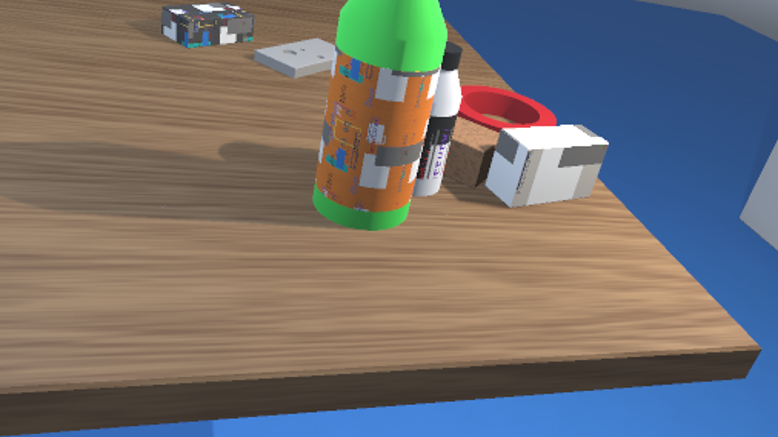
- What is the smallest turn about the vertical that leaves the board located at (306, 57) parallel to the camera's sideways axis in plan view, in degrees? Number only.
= 55
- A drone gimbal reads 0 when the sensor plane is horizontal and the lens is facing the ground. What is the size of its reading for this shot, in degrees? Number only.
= 59
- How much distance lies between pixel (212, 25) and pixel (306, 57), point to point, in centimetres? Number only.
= 9.8
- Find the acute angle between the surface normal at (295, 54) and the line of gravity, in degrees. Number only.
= 2
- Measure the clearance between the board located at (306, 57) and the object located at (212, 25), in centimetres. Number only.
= 4.2
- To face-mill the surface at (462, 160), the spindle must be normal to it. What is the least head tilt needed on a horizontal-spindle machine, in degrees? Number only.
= 0
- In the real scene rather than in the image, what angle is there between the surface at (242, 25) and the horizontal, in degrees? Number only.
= 90
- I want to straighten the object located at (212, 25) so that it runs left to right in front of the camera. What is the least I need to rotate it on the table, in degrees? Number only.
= 49
